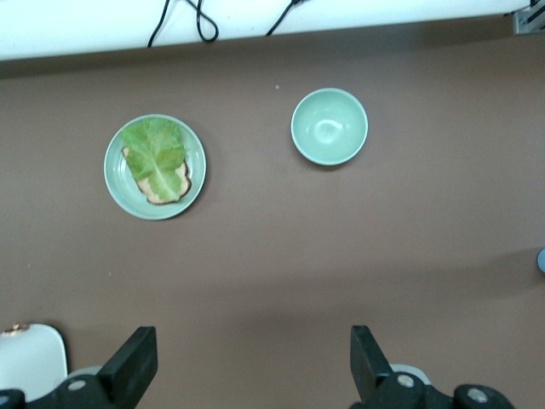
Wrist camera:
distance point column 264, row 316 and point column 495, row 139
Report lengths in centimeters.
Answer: 55.2 centimetres.
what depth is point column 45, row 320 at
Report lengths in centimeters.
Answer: 66.1 centimetres.
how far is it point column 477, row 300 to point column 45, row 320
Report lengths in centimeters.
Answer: 84.8 centimetres.
